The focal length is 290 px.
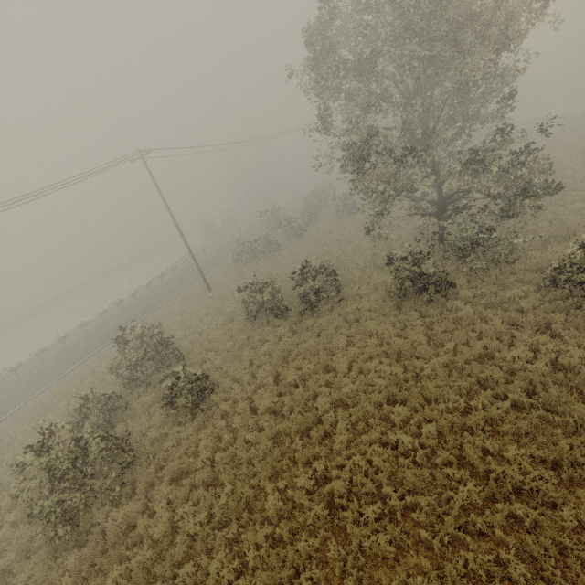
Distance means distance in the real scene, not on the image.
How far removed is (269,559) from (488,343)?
32.2 ft

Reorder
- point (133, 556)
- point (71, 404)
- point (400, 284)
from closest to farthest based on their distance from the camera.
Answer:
point (133, 556) < point (400, 284) < point (71, 404)

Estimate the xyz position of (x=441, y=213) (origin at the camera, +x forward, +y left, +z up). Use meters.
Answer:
(15.89, -8.12, 4.30)

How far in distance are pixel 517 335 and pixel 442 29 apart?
34.3 feet

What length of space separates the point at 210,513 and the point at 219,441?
258cm

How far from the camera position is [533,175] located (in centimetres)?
1314

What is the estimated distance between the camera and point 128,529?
9383mm

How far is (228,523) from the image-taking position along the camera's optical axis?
8.48 meters

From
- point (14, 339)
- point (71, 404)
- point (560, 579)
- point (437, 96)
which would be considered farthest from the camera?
point (14, 339)

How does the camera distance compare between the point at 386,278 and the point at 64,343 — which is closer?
the point at 386,278

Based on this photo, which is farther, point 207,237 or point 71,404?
point 207,237

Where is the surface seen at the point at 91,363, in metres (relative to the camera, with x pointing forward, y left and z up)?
(21.84, 14.98, -5.29)

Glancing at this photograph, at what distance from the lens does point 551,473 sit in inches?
256

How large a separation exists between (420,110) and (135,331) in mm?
17290

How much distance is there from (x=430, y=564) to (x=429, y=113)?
55.0ft

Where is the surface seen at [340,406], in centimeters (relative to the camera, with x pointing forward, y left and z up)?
(1070, -175, -416)

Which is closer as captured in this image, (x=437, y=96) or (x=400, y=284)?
(x=400, y=284)

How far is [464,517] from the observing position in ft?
21.8

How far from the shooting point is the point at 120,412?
1431 cm

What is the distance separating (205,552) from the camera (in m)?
7.67

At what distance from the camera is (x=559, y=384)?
27.6 ft

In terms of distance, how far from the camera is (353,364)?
12062mm
